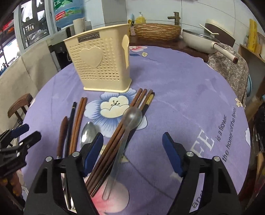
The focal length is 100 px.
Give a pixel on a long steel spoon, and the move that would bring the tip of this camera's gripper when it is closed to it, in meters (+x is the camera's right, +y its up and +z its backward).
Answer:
[130, 119], offset (-0.004, 0.015, -0.042)

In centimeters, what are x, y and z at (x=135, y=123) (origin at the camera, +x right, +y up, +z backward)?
(0.5, -2.8, -17.0)

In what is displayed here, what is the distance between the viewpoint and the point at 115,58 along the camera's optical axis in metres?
0.179

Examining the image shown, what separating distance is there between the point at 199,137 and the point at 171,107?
0.082 meters

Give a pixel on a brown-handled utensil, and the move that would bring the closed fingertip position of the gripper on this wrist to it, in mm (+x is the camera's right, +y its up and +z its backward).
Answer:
[62, 137], offset (-142, -25, -33)

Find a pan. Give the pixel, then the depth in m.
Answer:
(202, 41), 0.400 m

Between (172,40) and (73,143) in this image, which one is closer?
(73,143)

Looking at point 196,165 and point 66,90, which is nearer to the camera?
point 196,165

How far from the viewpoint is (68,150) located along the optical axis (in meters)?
0.146

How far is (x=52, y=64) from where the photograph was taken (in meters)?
0.714

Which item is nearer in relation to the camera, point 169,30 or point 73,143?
point 73,143

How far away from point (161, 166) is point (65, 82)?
1.264 ft

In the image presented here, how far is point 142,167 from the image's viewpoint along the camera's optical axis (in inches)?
5.03

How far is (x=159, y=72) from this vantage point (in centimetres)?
29.1

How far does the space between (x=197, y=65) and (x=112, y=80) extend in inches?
12.15

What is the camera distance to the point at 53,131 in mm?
177

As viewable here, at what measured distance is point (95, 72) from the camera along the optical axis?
0.705 ft

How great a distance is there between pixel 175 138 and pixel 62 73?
0.494 m

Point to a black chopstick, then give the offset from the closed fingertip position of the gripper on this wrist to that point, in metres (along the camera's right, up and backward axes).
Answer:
(71, 125), offset (-0.130, -0.004, -0.056)

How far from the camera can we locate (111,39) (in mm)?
147

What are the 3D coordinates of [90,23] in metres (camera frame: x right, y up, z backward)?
(-0.381, 0.751, -0.634)
